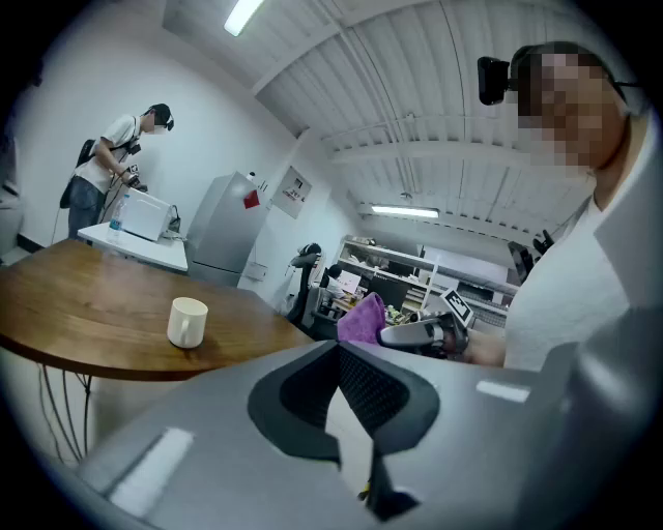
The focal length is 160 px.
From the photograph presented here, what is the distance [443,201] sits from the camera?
270.8 cm

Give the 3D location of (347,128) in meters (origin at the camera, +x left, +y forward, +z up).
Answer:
(-0.192, 1.975, 2.110)

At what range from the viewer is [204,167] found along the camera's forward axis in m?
1.340

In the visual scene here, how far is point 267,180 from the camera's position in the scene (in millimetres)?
1871

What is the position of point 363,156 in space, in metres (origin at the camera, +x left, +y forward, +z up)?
(-0.458, 2.253, 1.772)

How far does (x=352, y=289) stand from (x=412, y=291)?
1.162 metres

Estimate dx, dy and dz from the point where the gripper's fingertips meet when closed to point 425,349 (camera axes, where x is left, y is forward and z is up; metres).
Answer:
(-0.134, 0.099, -0.081)

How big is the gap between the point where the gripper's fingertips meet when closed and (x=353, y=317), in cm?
9.6

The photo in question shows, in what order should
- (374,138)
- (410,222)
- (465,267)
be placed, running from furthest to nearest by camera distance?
(410,222), (465,267), (374,138)

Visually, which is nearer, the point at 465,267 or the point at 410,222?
the point at 465,267

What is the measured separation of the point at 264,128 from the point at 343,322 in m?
2.749

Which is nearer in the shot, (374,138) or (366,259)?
(374,138)

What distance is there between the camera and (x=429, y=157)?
1.903m

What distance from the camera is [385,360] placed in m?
0.074

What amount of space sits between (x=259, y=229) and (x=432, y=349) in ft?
5.792

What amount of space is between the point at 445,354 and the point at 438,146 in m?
2.472

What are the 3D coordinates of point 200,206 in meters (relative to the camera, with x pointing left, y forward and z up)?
(1.500, 1.365, 0.646)

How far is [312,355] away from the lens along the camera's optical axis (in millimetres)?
84

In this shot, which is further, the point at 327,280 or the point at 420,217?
the point at 420,217

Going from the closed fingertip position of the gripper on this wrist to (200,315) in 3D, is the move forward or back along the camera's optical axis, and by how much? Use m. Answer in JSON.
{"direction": "forward", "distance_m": 0.174}

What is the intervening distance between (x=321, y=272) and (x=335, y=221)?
1840 millimetres

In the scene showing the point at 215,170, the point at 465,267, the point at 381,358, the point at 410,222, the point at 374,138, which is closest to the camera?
the point at 381,358

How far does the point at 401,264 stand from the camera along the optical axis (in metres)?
3.541

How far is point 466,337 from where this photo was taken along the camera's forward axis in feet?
0.622

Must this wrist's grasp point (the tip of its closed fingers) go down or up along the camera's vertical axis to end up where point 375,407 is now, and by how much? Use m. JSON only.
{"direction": "down", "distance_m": 0.024}

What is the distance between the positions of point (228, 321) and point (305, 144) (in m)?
2.717

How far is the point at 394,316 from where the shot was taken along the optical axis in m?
2.145
